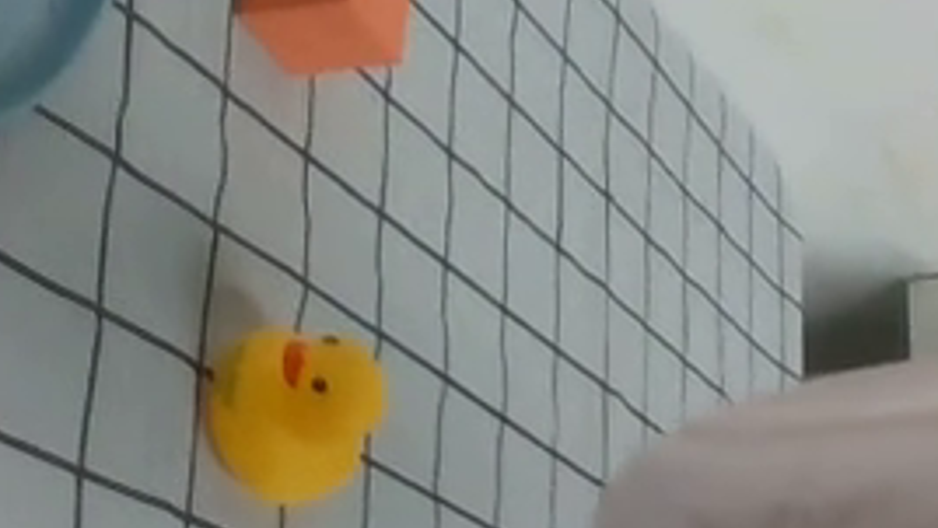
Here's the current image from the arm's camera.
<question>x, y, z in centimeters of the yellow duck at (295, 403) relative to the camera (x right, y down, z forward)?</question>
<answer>(-3.7, 2.5, 54.4)</answer>
